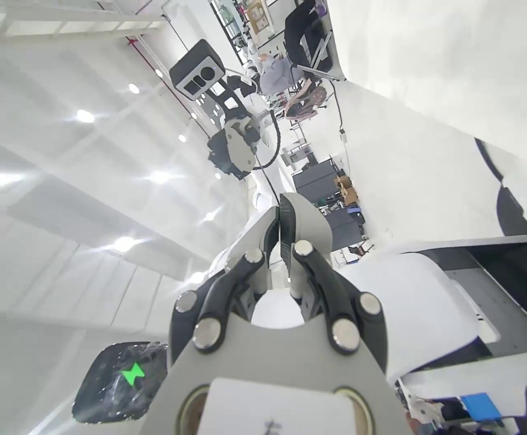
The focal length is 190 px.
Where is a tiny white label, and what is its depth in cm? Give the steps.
Location: (236, 407)
Opposite edges: (205, 406), (352, 406)
Size in the image = 352 - 205 = 147 px
Actual size ≈ 3.7 cm
Distance from the camera = focal length · actual size / size in the image = 190 · 3.7 / 147 = 4.8 cm
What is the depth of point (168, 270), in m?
4.652
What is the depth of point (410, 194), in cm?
193.2
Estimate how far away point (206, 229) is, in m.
5.635
